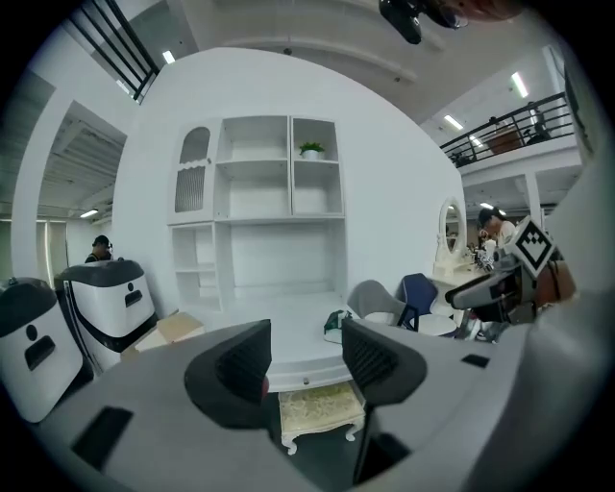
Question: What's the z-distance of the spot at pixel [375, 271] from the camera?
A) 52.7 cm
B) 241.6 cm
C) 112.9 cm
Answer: C)

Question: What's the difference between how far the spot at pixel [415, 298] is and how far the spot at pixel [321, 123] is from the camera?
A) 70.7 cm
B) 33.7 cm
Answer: B)

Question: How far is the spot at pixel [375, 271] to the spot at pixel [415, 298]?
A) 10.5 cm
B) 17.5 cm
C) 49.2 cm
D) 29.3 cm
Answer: C)

